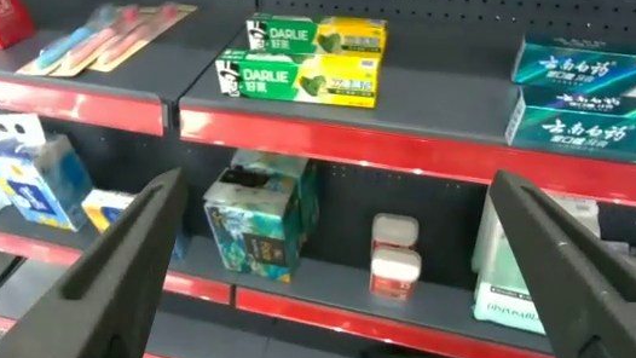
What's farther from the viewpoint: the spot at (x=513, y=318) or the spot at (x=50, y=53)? the spot at (x=513, y=318)
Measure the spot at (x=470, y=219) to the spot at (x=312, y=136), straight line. 47.5 centimeters
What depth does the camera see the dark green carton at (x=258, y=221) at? 60.9 centimeters
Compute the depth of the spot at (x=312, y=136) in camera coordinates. 43.3 centimeters
